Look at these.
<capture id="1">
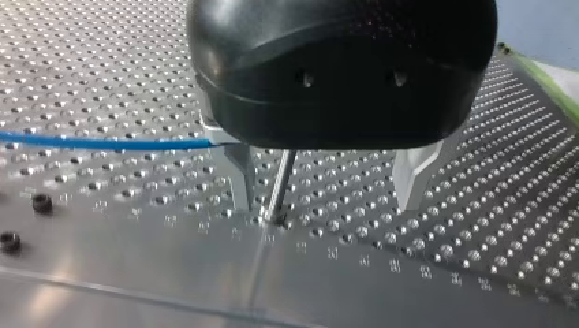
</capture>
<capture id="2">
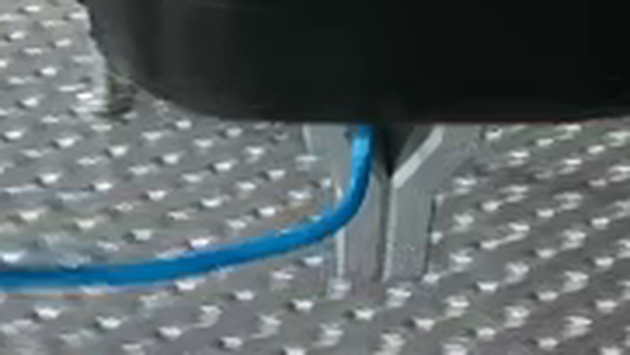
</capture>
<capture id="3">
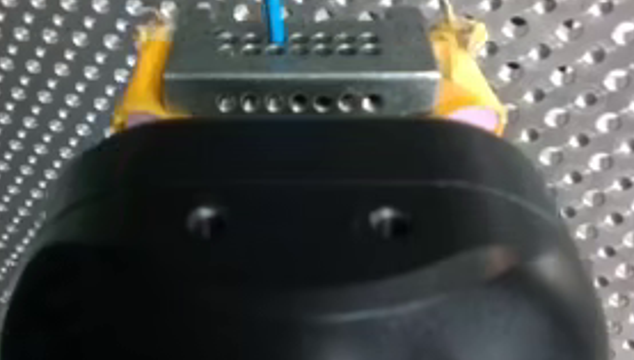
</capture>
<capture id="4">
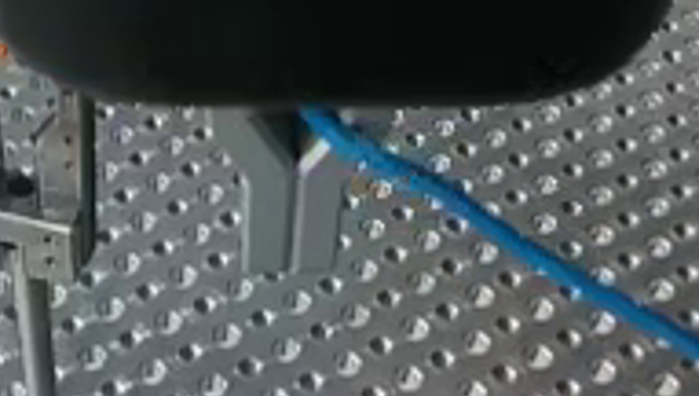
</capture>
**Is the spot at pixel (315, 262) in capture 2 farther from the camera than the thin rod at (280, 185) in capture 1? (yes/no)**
yes

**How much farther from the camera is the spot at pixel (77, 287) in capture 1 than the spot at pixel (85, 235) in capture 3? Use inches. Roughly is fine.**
5 inches

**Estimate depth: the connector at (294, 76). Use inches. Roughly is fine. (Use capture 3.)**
~5 inches

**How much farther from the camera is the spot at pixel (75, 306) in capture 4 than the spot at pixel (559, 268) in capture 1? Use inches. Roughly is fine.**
3 inches

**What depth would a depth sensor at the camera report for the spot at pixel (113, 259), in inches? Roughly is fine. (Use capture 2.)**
~14 inches

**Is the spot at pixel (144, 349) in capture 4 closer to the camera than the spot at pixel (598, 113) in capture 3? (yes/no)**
no

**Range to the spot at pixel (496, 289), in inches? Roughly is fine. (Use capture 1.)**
~10 inches

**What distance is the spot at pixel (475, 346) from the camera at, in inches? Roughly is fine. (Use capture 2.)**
~13 inches

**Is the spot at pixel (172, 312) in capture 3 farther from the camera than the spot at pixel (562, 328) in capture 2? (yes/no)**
no

